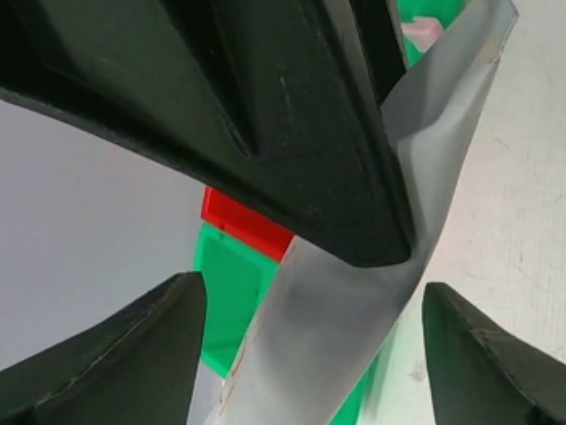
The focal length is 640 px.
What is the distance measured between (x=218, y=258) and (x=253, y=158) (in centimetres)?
47.1

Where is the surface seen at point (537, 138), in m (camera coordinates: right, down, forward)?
(0.169, -0.049, 0.411)

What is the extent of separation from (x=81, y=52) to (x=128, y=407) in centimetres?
6.1

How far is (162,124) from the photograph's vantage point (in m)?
0.12

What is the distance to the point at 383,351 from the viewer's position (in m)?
0.51

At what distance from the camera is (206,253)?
57.3 cm

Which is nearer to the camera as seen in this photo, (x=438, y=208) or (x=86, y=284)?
(x=438, y=208)

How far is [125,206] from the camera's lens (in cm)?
65.7

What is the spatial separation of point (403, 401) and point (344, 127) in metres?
0.43

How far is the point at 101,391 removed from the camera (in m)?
0.09

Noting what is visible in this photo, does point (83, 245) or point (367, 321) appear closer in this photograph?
point (367, 321)

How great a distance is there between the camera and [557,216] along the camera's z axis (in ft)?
1.31

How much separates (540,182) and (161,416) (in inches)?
13.88

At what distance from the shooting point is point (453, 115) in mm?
107

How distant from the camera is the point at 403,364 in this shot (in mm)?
497

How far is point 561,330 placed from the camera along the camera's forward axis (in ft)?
1.30

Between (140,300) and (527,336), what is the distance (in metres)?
0.35

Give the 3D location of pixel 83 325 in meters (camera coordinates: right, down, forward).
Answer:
(-0.193, 0.110, 0.633)

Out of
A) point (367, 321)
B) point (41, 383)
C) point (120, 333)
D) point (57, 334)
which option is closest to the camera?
point (41, 383)

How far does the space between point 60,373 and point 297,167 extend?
0.05 metres

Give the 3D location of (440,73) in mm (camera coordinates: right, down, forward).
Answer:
(29, -25, 115)

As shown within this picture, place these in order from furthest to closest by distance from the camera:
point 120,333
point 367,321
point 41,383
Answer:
1. point 367,321
2. point 120,333
3. point 41,383

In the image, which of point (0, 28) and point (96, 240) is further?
point (96, 240)
